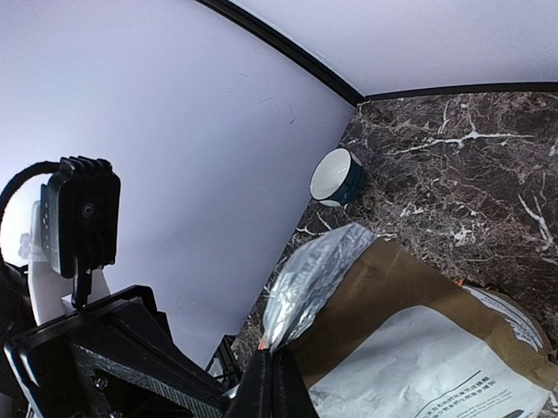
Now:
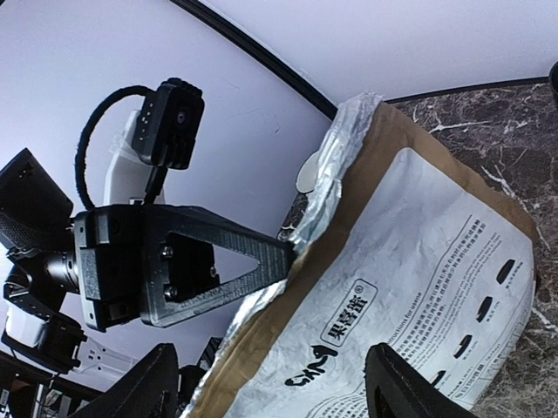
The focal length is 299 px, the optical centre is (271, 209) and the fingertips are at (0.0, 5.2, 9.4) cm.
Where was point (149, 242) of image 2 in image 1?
[81, 373]
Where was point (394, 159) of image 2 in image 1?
[381, 325]
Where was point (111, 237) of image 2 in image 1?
[38, 380]
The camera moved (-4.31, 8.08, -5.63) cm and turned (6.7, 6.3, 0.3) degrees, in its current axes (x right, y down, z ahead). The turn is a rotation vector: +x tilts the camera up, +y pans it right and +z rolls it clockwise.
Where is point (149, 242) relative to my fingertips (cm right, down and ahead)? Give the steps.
In image 1: (81, 373)
Lens distortion: too large to triangulate
Depth by eye: about 14.6 cm
Right of the camera: about -6.3 cm
Down from the camera: about 1.7 cm
From the fingertips = (right, down, depth) - fingertips = (-6.3, 1.7, 14.6) - (0.0, 5.2, 9.4) = (-6.3, -3.5, 5.2) cm
Is that point where the fingertips would close? no
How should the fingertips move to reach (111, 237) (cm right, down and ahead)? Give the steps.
In image 1: (38, 380)
Lens distortion: too large to triangulate
Depth by eye: about 13.0 cm
Right of the camera: about -7.7 cm
Down from the camera: about 1.3 cm
From the fingertips = (right, down, depth) - fingertips = (-7.7, 1.3, 13.0) - (0.0, 5.2, 9.4) = (-7.7, -3.9, 3.6) cm
Is that point where the fingertips would close? no
